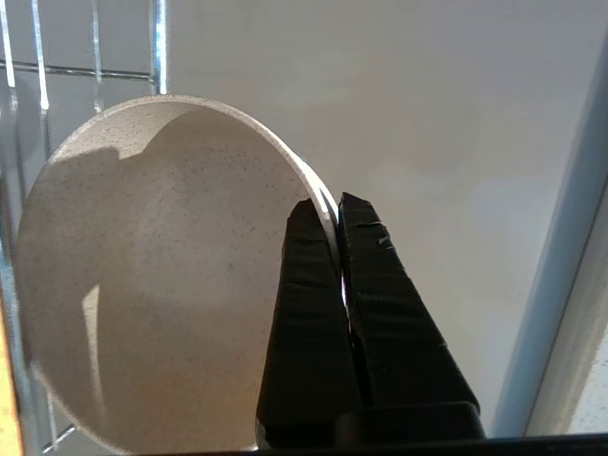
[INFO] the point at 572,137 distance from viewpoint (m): 0.21
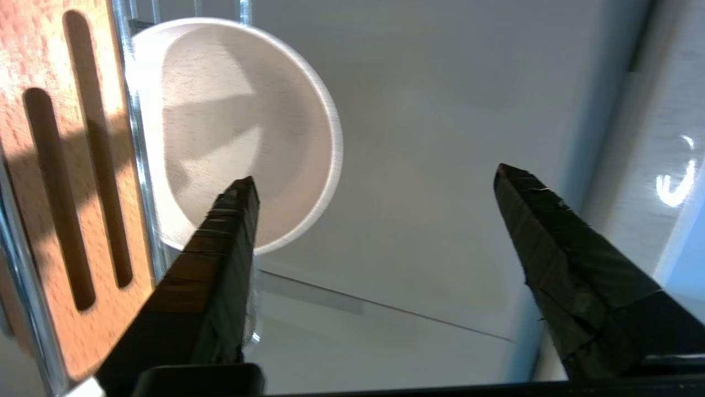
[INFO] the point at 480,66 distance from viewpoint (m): 0.24
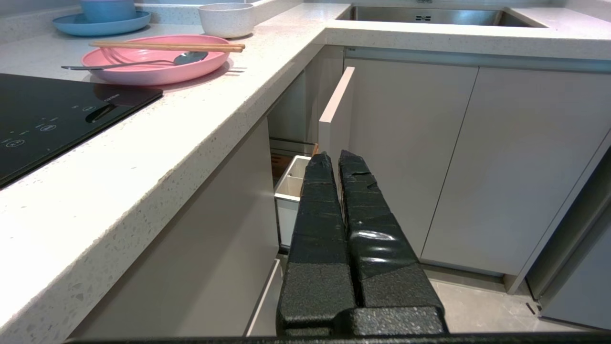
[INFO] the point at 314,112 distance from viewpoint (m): 0.80
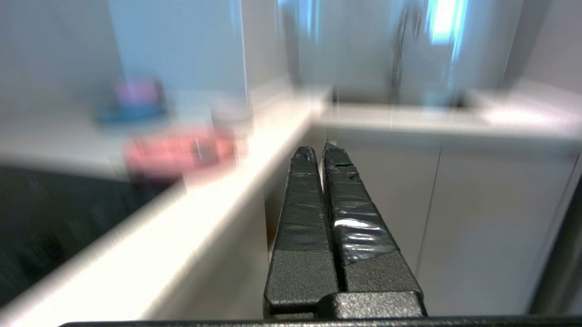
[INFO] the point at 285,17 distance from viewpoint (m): 1.06
